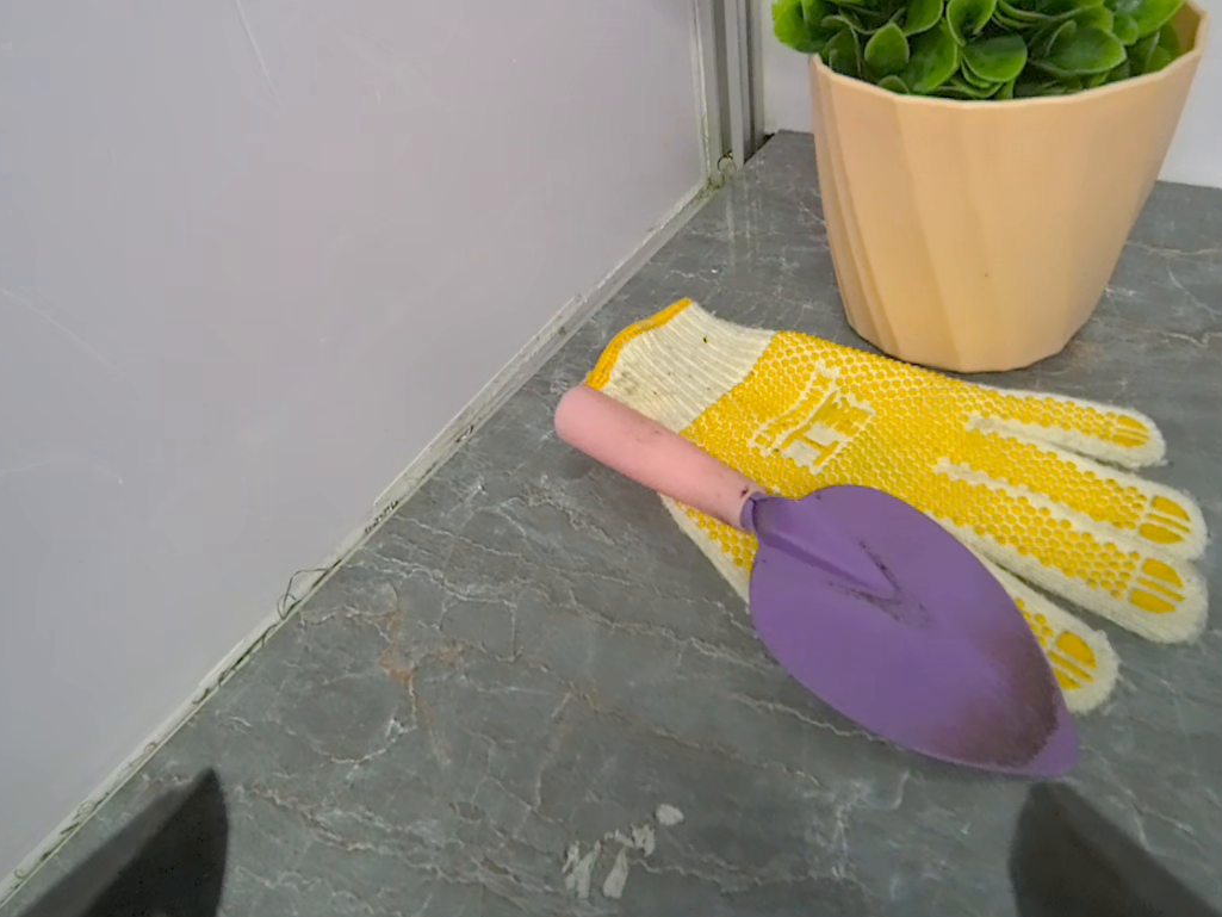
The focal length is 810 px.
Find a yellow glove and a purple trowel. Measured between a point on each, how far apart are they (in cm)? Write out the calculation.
Yellow glove: at (963, 456), depth ≈ 30.9 cm
Purple trowel: at (901, 617), depth ≈ 24.5 cm
Gap across the image ≈ 6.2 cm
Depth gap = 30.9 - 24.5 = 6.4 cm
Distance = √(gap across the image² + depth gap²) = √(6.2² + 6.4²) = 8.9 cm
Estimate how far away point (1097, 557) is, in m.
0.267
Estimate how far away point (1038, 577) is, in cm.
26.7
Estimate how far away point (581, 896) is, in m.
0.225
